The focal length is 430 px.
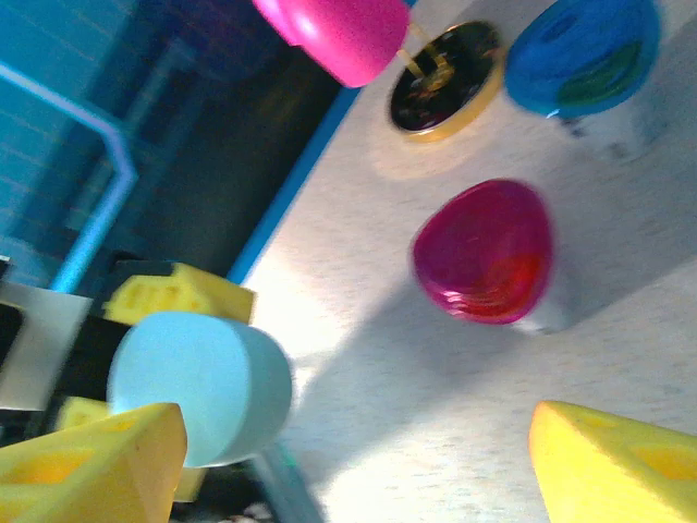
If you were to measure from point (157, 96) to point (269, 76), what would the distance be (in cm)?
16.7

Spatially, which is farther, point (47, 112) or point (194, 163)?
point (194, 163)

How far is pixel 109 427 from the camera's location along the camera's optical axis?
0.08m

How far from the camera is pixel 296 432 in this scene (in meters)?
0.47

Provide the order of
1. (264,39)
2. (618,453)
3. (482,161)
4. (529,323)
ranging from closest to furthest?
(618,453), (529,323), (482,161), (264,39)

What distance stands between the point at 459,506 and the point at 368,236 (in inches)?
11.60

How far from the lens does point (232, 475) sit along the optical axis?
1.546 ft

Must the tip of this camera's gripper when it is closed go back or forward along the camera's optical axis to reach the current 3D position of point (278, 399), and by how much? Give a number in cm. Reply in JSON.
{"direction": "forward", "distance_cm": 2.1}

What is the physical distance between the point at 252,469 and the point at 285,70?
56.4 centimetres

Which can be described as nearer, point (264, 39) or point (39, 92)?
point (39, 92)

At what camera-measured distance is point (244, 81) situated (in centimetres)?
63.2

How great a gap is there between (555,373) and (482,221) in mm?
130

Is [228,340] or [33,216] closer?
[228,340]

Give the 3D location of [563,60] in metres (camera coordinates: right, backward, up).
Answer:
(0.144, -0.285, 0.139)

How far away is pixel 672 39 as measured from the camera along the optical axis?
1.133 feet

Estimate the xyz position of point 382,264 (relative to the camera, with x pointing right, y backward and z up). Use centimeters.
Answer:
(3.6, -47.7, 0.2)

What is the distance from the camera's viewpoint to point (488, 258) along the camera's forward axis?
0.864ft

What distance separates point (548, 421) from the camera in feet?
0.28

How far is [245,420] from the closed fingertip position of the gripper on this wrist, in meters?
0.03

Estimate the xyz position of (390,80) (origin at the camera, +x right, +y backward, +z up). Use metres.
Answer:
(0.058, -0.610, 0.267)

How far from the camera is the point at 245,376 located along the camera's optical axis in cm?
10.9

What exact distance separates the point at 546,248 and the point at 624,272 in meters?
0.10

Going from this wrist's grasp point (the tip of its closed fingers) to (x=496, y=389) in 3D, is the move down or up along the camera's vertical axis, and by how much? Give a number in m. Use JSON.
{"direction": "down", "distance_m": 0.063}

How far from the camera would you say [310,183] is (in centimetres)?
65.0

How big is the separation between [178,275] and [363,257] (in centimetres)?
35.5

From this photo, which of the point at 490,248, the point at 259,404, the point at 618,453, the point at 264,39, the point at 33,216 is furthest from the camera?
the point at 264,39

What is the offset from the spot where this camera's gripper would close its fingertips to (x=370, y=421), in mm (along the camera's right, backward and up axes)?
(18, -312, -113)
